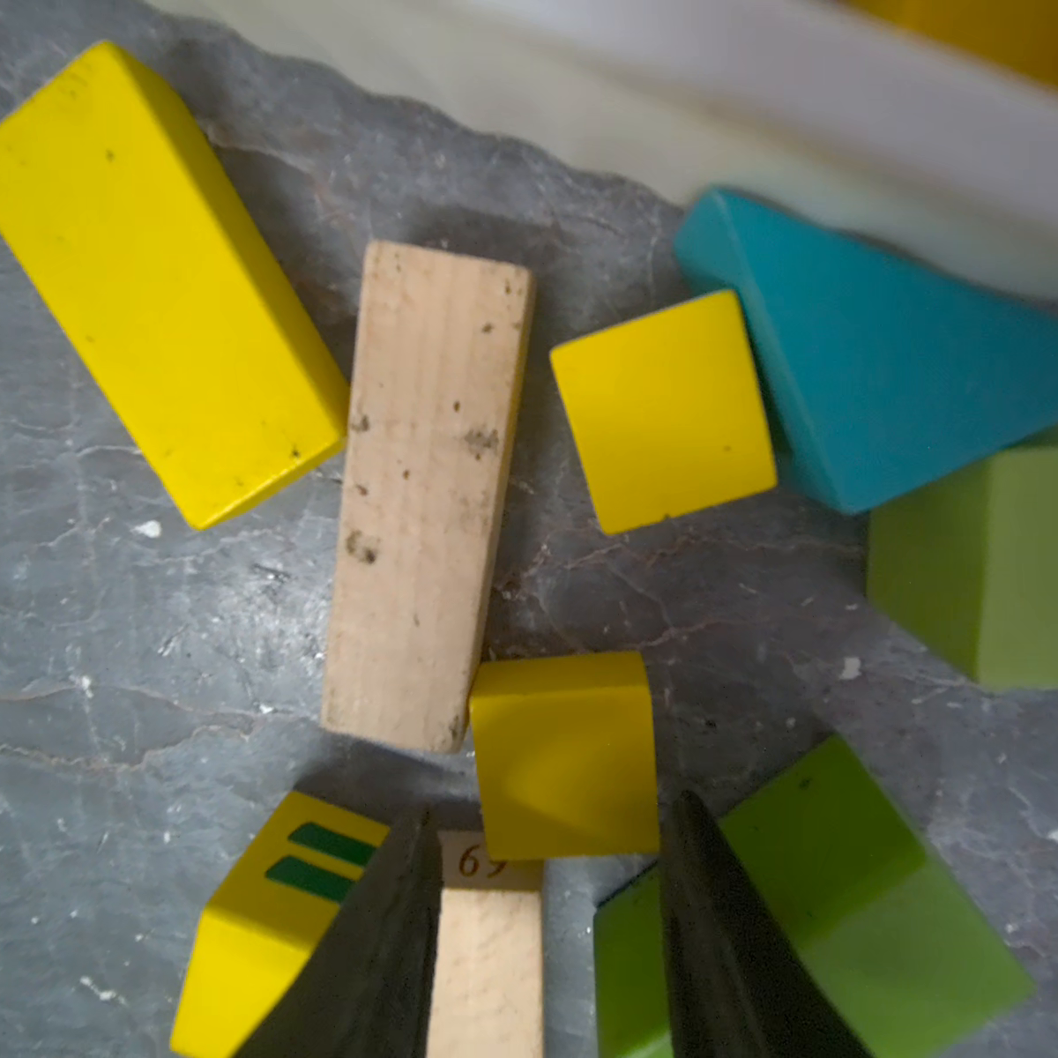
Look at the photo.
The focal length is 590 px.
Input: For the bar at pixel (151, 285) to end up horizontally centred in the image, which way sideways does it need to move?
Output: Right
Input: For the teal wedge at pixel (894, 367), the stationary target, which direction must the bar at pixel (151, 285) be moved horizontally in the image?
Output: Right
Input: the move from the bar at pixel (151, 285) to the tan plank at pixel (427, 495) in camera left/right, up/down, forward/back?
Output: Right: 4 centimeters, down: 3 centimeters, forward: 0 centimeters
